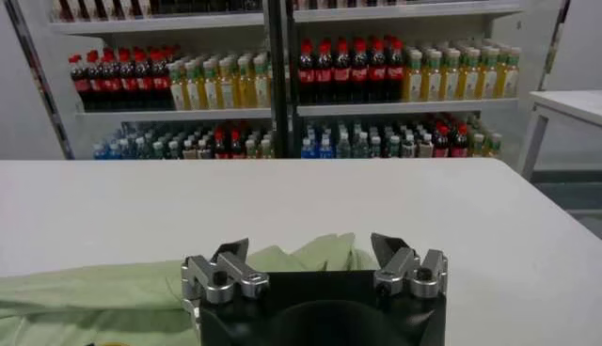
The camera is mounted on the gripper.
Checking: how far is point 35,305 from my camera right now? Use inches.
Point 35,305 sits about 15.0in away.
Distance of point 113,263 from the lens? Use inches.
18.0in.
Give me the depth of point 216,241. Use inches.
It's roughly 20.0in from the lens.
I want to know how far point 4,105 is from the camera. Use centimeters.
Maybe 207.4cm.
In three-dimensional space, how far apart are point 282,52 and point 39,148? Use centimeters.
Somewhere around 206.3cm.
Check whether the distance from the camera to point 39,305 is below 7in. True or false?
false
